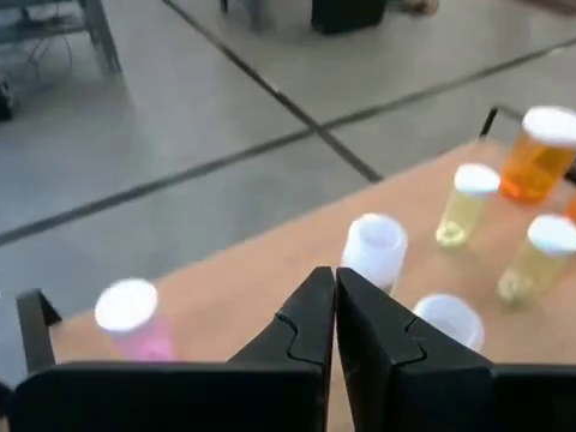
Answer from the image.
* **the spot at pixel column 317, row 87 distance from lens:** 7.8 feet
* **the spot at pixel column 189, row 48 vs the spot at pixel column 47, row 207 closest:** the spot at pixel column 47, row 207
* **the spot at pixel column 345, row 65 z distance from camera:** 8.5 feet
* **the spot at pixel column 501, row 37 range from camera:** 9.6 feet
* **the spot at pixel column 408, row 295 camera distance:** 0.8 feet
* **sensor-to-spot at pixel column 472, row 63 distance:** 8.6 feet
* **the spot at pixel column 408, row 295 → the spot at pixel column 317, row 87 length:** 7.6 feet
